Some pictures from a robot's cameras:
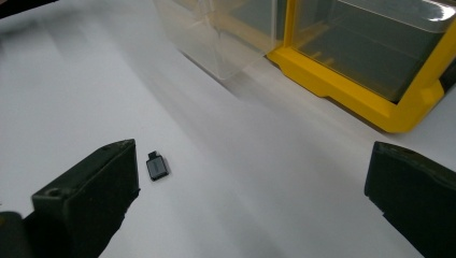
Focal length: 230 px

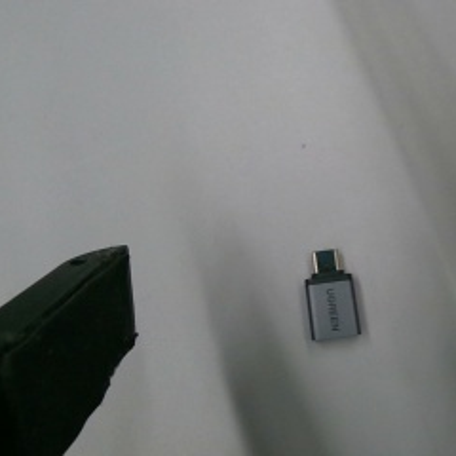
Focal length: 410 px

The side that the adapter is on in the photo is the right.
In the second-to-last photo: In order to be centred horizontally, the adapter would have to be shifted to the right.
